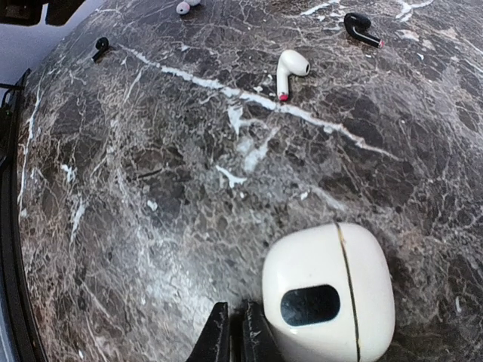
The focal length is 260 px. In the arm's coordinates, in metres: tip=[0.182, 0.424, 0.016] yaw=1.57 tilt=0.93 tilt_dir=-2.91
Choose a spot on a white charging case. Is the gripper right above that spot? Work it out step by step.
White charging case: at (329, 298)
Where the gripper would land: (240, 312)
Offset right in the image ≈ 0.036 m
Offset up in the image ≈ 0.005 m
Image right, in the arm's axes = (cos(yaw), sin(yaw)) = (cos(1.57), sin(1.57)) = (0.001, 1.000)
Image up, in the arm's axes = (-sin(yaw), cos(yaw)) = (-1.000, 0.001)
Move = offset right * image right + offset up * image up = 0.036 * (0.001, 1.000) + 0.005 * (-1.000, 0.001) = (-0.005, 0.036) m
Goal = tip + move = (0.182, 0.424) + (-0.005, 0.036) = (0.177, 0.460) m
Length of the move = sqrt((-0.005)^2 + 0.036^2) = 0.036 m
Lined up (within 0.02 m)? 0.036 >= 0.02, so no
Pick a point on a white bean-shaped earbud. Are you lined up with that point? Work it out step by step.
White bean-shaped earbud: at (182, 10)
Where the gripper would land: (240, 312)
Offset right in the image ≈ -0.051 m
Offset up in the image ≈ 0.250 m
Image right, in the arm's axes = (cos(yaw), sin(yaw)) = (cos(1.57), sin(1.57)) = (0.001, 1.000)
Image up, in the arm's axes = (-sin(yaw), cos(yaw)) = (-1.000, 0.001)
Move = offset right * image right + offset up * image up = -0.051 * (0.001, 1.000) + 0.250 * (-1.000, 0.001) = (-0.250, -0.051) m
Goal = tip + move = (0.182, 0.424) + (-0.250, -0.051) = (-0.068, 0.373) m
Length of the move = sqrt((-0.250)^2 + (-0.051)^2) = 0.255 m
Lined up (within 0.02 m)? 0.255 >= 0.02, so no
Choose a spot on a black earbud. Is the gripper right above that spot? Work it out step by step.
Black earbud: at (358, 23)
Where the gripper would land: (240, 312)
Offset right in the image ≈ 0.085 m
Offset up in the image ≈ 0.153 m
Image right, in the arm's axes = (cos(yaw), sin(yaw)) = (cos(1.57), sin(1.57)) = (0.001, 1.000)
Image up, in the arm's axes = (-sin(yaw), cos(yaw)) = (-1.000, 0.001)
Move = offset right * image right + offset up * image up = 0.085 * (0.001, 1.000) + 0.153 * (-1.000, 0.001) = (-0.153, 0.085) m
Goal = tip + move = (0.182, 0.424) + (-0.153, 0.085) = (0.029, 0.509) m
Length of the move = sqrt((-0.153)^2 + 0.085^2) = 0.175 m
Lined up (within 0.02 m)? 0.175 >= 0.02, so no
